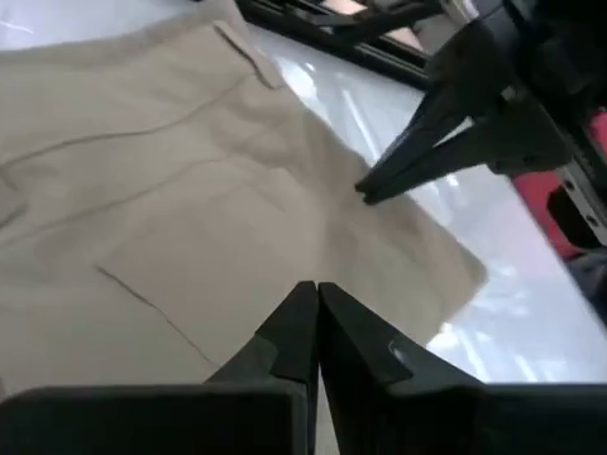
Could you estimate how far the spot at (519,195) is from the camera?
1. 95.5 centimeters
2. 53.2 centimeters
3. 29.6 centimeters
2
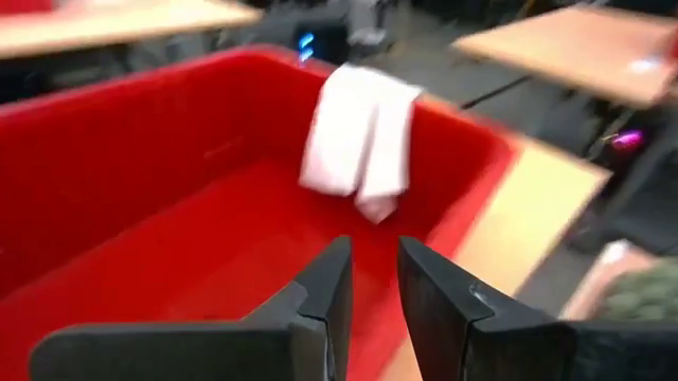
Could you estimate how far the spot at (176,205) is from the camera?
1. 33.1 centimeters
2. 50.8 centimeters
2
